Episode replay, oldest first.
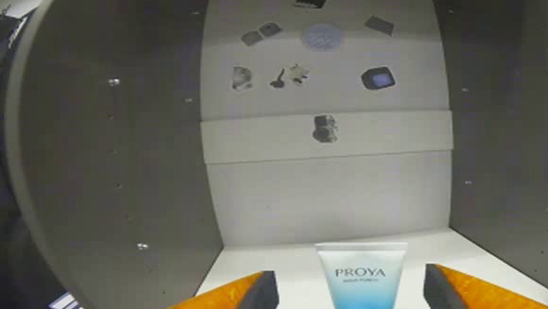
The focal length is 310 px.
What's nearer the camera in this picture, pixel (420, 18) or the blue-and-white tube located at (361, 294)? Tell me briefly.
The blue-and-white tube located at (361, 294).
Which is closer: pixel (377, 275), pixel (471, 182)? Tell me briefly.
Pixel (377, 275), I think.
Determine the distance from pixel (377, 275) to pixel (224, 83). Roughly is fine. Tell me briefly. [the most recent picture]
Roughly 15 inches in a straight line.
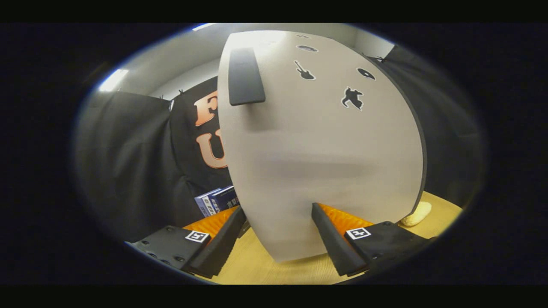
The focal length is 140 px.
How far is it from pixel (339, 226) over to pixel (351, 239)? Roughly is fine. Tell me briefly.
Approximately 1 inch.
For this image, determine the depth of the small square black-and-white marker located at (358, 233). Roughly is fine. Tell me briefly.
Around 3 inches.
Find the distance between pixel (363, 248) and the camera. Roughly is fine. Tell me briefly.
It's 2 inches away.
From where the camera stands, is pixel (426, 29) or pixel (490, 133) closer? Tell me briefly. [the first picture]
Pixel (490, 133) sits closer.
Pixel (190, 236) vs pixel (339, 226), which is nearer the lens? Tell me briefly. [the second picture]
Pixel (190, 236) is closer to the camera.
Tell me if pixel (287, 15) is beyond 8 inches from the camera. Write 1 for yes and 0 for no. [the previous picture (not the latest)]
1
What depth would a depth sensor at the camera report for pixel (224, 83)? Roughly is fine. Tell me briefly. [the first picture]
Depth: 18 inches.
